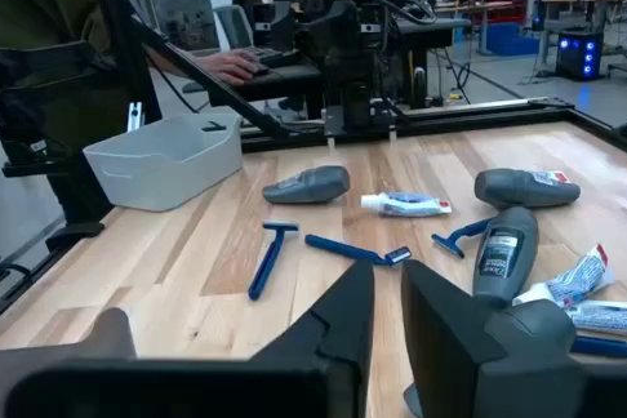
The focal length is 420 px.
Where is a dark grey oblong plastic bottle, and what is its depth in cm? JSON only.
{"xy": [508, 187], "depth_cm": 45.0}
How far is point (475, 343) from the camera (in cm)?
6.4
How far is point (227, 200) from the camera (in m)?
0.569
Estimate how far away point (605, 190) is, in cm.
49.0
